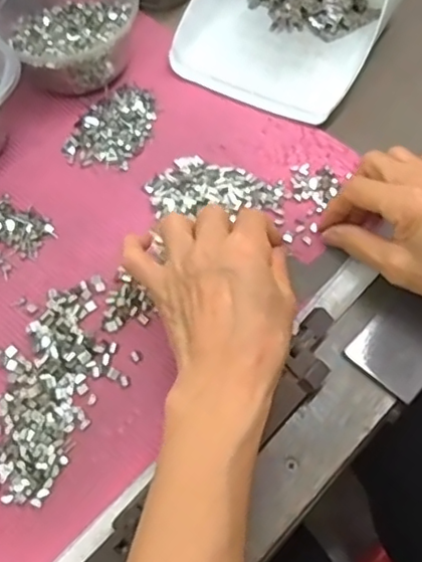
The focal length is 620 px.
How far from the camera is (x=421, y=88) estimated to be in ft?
1.634

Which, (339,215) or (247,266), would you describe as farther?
(339,215)

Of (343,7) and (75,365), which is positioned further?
(343,7)

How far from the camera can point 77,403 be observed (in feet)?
1.259

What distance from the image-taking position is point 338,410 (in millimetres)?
390

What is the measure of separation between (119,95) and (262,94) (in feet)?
0.376

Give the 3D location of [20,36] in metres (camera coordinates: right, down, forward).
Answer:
(-0.156, -0.200, 0.493)

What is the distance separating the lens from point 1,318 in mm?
414

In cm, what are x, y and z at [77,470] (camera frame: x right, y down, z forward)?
(-7.8, 11.0, 37.0)

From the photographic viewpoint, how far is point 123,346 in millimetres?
400

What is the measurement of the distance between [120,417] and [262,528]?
0.340ft

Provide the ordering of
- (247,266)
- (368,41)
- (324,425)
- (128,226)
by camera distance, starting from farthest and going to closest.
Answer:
(368,41) → (128,226) → (324,425) → (247,266)

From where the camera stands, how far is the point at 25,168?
46.8 cm

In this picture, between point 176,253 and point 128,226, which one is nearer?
point 176,253

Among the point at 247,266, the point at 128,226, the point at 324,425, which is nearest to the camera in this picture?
the point at 247,266

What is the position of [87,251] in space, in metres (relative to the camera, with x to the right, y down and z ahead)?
(-0.086, -0.021, 0.433)

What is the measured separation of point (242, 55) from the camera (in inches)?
20.02

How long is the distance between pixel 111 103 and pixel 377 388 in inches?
11.33

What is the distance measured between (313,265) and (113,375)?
150 millimetres

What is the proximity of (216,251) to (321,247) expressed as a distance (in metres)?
0.109

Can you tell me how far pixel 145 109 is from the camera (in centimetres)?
48.0

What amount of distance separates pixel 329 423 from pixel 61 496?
163mm

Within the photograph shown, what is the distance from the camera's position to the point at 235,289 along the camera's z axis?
331 mm
